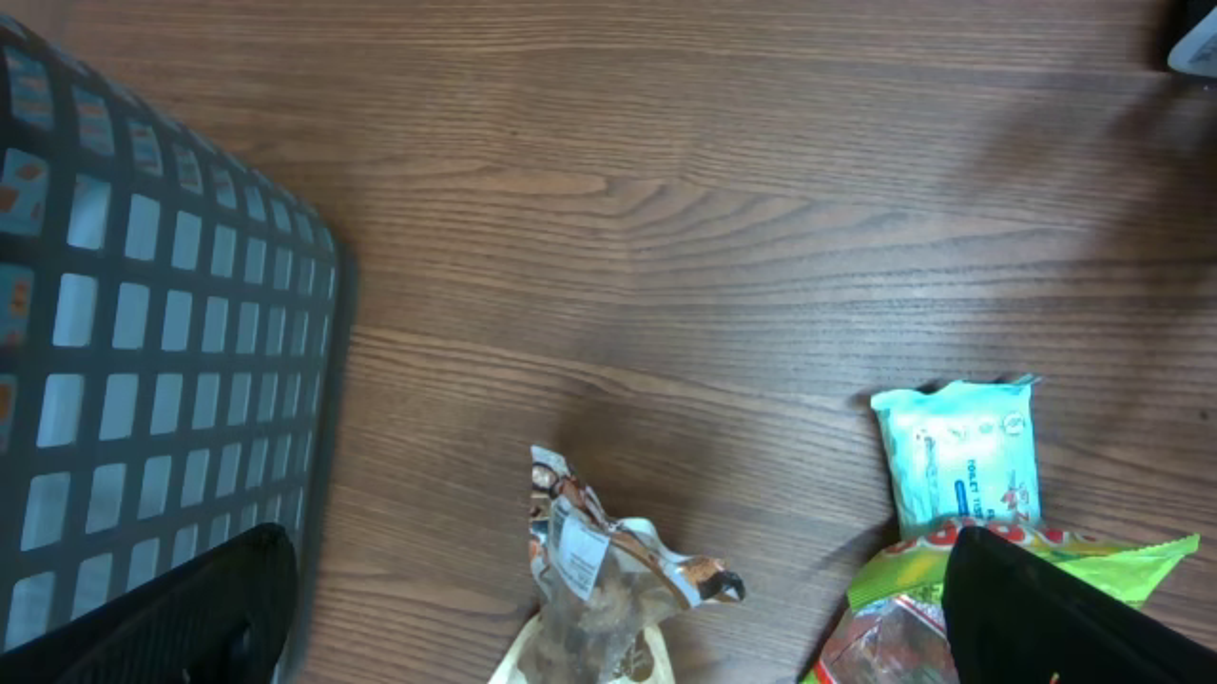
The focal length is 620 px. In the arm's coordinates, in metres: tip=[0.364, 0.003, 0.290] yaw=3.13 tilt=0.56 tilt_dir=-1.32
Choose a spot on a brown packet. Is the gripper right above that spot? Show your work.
Brown packet: pixel (618, 608)
Spot straight below the gripper: (686, 439)
Offset right in the image ≈ -0.031 m
Offset up in the image ≈ -0.080 m
Image right, in the arm's axes = (cos(yaw), sin(yaw)) = (cos(3.13), sin(3.13)) = (-1.000, 0.012)
Image up, in the arm's axes = (-sin(yaw), cos(yaw)) = (-0.012, -1.000)
Move = offset right * image right + offset up * image up = -0.031 * (-1.000, 0.012) + (-0.080) * (-0.012, -1.000) = (0.032, 0.080) m
Goal = tip + move = (0.364, 0.003) + (0.032, 0.080) = (0.396, 0.083) m
Distance to move = sqrt(0.032^2 + 0.080^2) = 0.086 m
Lined up (within 0.02 m)? 0.086 >= 0.02, so no
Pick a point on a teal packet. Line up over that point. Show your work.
Teal packet: pixel (957, 430)
Spot straight below the gripper: (686, 439)
Offset right in the image ≈ 0.144 m
Offset up in the image ≈ 0.010 m
Image right, in the arm's axes = (cos(yaw), sin(yaw)) = (cos(3.13), sin(3.13)) = (-1.000, 0.012)
Image up, in the arm's axes = (-sin(yaw), cos(yaw)) = (-0.012, -1.000)
Move = offset right * image right + offset up * image up = 0.144 * (-1.000, 0.012) + 0.010 * (-0.012, -1.000) = (-0.144, -0.008) m
Goal = tip + move = (0.364, 0.003) + (-0.144, -0.008) = (0.220, -0.005) m
Distance to move = sqrt((-0.144)^2 + (-0.008)^2) = 0.144 m
Lined up to begin with (within 0.02 m)? 0.144 >= 0.02, so no
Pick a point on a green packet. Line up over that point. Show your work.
Green packet: pixel (1122, 569)
Spot straight below the gripper: (686, 439)
Offset right in the image ≈ 0.195 m
Offset up in the image ≈ -0.048 m
Image right, in the arm's axes = (cos(yaw), sin(yaw)) = (cos(3.13), sin(3.13)) = (-1.000, 0.012)
Image up, in the arm's axes = (-sin(yaw), cos(yaw)) = (-0.012, -1.000)
Move = offset right * image right + offset up * image up = 0.195 * (-1.000, 0.012) + (-0.048) * (-0.012, -1.000) = (-0.194, 0.050) m
Goal = tip + move = (0.364, 0.003) + (-0.194, 0.050) = (0.170, 0.053) m
Distance to move = sqrt((-0.194)^2 + 0.050^2) = 0.200 m
Lined up to begin with (within 0.02 m)? 0.200 >= 0.02, so no
